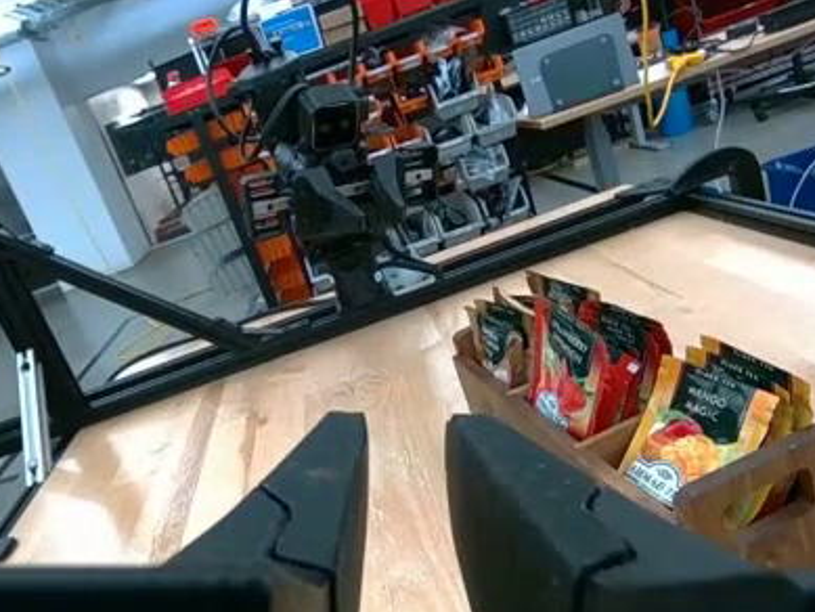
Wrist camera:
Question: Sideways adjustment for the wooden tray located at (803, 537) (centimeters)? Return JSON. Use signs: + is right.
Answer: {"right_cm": 17.2}

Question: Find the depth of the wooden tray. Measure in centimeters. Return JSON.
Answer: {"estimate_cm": 26.5}

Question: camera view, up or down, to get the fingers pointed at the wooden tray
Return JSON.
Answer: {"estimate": "down"}

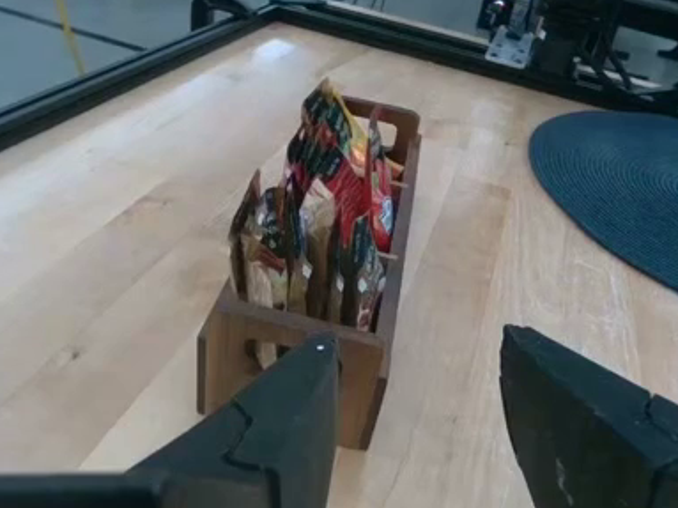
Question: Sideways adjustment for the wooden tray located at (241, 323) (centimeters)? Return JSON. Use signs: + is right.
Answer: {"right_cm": -5.8}

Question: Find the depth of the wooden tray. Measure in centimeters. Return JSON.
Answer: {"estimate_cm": 22.4}

